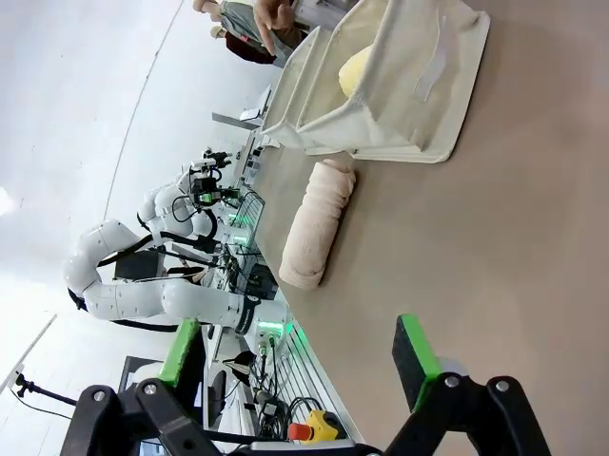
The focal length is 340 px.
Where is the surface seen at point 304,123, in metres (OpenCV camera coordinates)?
(-0.002, -0.192, 0.569)

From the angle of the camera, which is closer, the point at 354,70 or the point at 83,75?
the point at 354,70

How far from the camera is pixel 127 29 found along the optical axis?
12.696 feet

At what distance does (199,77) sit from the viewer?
4356mm

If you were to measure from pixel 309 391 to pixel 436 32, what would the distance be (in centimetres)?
79.2

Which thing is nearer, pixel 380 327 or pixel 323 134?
pixel 380 327

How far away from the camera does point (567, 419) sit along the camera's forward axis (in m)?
0.152

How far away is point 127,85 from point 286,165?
4.268m

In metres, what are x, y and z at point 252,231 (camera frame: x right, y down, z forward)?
(-0.344, -0.022, 2.231)

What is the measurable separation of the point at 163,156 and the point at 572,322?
483.8cm

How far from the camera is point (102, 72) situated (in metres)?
3.883

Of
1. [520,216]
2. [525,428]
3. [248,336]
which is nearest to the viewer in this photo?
[525,428]

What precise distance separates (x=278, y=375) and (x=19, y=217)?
500.5cm

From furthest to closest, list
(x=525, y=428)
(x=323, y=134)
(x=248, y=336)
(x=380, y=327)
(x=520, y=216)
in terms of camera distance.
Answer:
(x=248, y=336) > (x=323, y=134) > (x=380, y=327) > (x=520, y=216) > (x=525, y=428)

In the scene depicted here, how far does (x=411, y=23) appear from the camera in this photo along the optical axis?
0.977ft

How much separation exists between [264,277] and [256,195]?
0.735 meters

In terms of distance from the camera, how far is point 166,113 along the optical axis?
4285mm

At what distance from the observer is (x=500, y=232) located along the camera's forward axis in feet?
0.867

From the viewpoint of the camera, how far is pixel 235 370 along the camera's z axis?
222.3 cm

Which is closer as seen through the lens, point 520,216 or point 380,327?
point 520,216

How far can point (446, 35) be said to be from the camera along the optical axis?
0.318 meters

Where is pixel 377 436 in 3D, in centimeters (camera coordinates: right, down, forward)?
(7.8, 21.9, 32.2)

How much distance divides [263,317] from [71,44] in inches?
203.08
